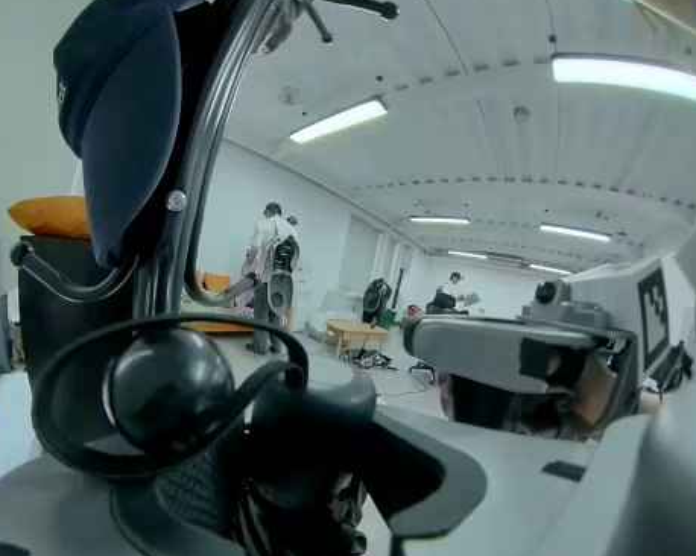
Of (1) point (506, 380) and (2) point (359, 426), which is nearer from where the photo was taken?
(2) point (359, 426)

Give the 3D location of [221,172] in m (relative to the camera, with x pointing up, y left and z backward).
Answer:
(1.476, 1.641, -2.665)

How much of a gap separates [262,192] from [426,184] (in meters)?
2.574

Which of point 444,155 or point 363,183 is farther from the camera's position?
point 363,183

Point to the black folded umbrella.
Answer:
(300, 518)

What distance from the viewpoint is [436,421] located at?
68mm

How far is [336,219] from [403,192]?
4.413 feet

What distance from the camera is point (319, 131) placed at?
2.163 metres

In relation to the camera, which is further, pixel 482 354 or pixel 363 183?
pixel 363 183

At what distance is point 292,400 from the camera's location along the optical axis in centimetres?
6.4

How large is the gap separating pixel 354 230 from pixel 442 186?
78.51 inches

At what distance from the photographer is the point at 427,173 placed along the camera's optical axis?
3.316 m

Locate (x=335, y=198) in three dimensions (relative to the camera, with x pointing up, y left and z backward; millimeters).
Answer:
(1550, 220, -4378)

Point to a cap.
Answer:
(113, 84)

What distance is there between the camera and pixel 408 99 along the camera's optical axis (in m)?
1.931

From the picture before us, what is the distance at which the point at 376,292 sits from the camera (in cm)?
457.3

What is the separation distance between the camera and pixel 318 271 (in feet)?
14.200

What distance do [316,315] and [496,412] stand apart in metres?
4.214

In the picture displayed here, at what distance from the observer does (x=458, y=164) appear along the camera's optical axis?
2.873m
